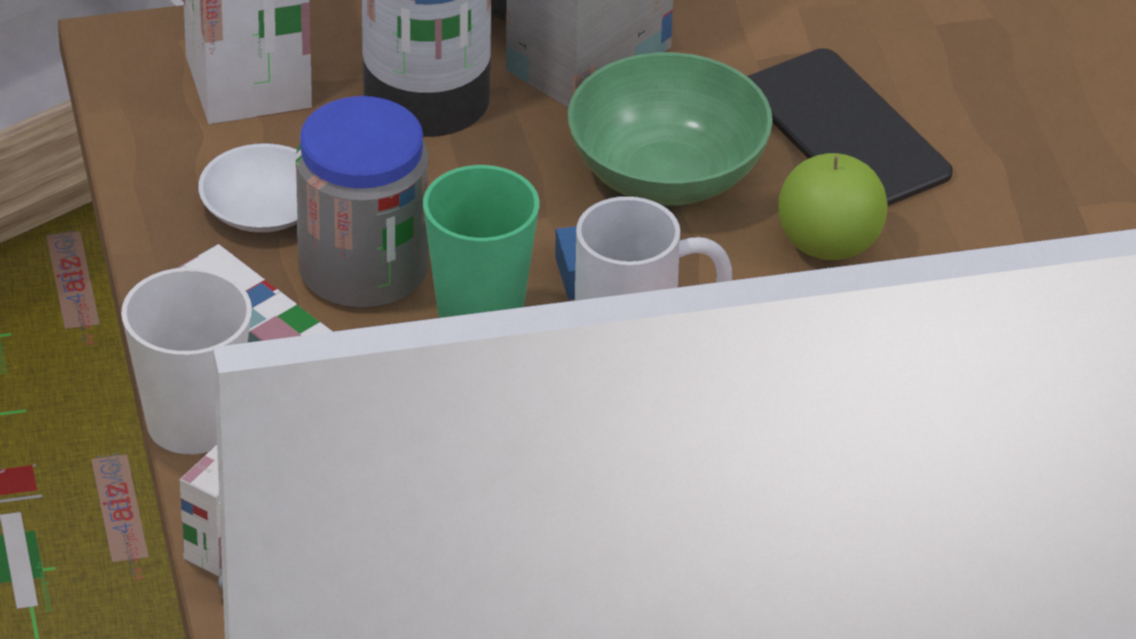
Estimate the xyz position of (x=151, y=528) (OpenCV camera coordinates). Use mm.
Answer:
(-369, 185, 4448)

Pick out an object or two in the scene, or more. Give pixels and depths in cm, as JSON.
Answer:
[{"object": "jar", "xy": [361, 202], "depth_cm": 325.5}, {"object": "bowl", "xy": [252, 187], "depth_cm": 340.7}]

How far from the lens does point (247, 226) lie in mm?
3353

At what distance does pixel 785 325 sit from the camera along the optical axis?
2654 mm

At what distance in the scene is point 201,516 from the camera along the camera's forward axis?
310.8 cm

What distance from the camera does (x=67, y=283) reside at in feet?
15.38

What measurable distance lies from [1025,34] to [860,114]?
0.16 m

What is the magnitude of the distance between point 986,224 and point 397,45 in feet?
1.37

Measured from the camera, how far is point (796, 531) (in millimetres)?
2760

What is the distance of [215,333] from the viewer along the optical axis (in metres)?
3.22

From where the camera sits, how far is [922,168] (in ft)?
11.24

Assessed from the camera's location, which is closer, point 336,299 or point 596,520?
point 596,520

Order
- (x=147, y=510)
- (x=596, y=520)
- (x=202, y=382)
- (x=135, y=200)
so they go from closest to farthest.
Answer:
(x=596, y=520) < (x=202, y=382) < (x=135, y=200) < (x=147, y=510)

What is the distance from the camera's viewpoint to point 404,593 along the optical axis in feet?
8.95

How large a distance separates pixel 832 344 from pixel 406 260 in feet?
2.23

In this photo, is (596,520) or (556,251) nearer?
(596,520)

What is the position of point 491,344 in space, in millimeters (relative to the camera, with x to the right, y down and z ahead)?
(-40, 13, 2619)

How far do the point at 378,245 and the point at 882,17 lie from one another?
476 mm
